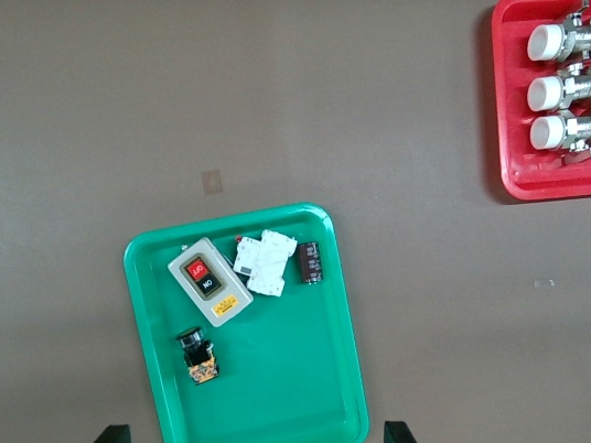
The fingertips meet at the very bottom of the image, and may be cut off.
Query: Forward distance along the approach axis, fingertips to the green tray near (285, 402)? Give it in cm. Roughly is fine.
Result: It's 40cm.
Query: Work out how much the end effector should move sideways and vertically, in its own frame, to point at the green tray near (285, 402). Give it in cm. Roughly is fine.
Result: It's 1cm right and 15cm down.
